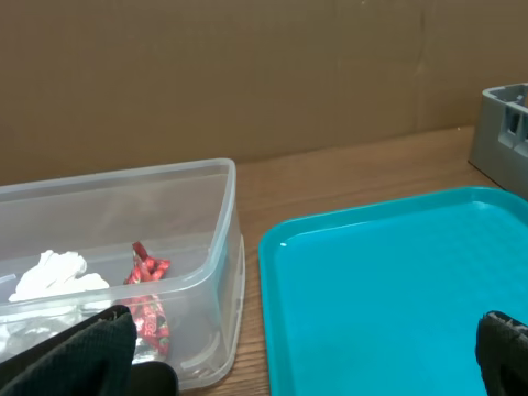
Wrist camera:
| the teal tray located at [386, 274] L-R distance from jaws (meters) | 0.076 to the right |
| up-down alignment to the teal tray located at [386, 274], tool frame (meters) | 0.145 down |
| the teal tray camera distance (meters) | 0.345 |
